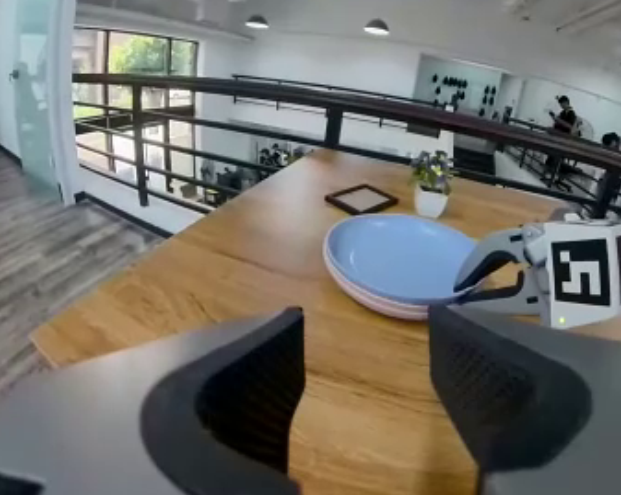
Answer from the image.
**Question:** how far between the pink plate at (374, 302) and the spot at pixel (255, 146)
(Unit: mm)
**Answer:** Straight line: 5717 millimeters.

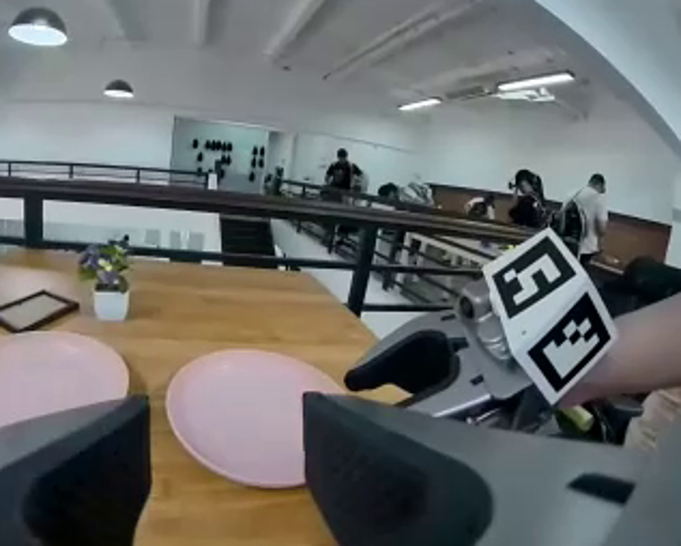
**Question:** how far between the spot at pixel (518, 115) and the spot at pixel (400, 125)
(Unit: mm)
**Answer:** Straight line: 2485 millimeters.

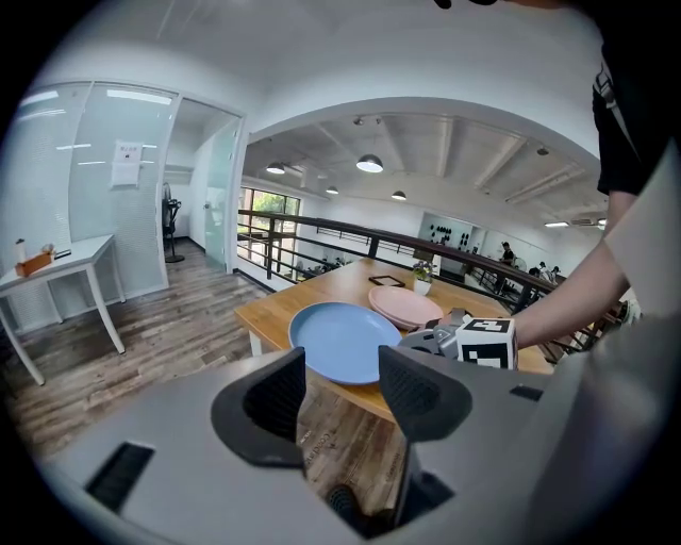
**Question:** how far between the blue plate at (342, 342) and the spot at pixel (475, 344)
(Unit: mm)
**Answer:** Straight line: 260 millimeters.

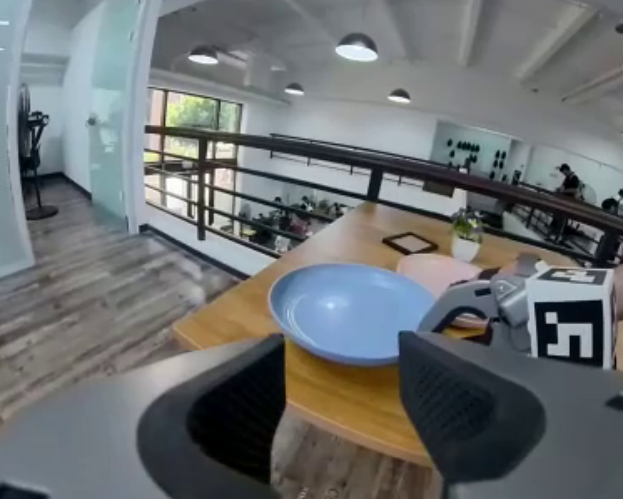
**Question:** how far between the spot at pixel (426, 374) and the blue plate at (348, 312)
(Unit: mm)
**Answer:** Straight line: 290 millimeters.

